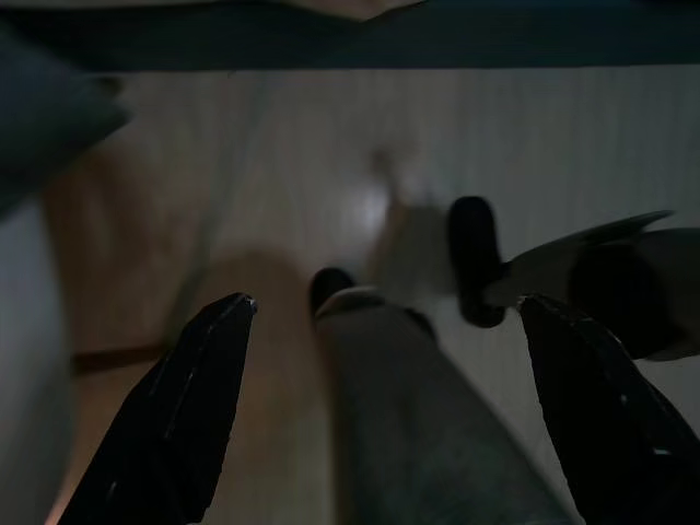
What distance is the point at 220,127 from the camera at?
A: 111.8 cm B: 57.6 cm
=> B
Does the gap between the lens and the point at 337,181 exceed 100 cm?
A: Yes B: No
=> B
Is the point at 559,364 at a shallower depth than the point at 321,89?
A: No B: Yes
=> B
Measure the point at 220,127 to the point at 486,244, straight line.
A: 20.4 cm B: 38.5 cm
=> B
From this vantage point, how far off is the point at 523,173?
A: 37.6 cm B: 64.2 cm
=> B
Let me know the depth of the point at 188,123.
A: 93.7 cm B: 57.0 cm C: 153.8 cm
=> B
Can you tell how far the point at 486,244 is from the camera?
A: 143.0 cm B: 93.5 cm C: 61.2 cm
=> C
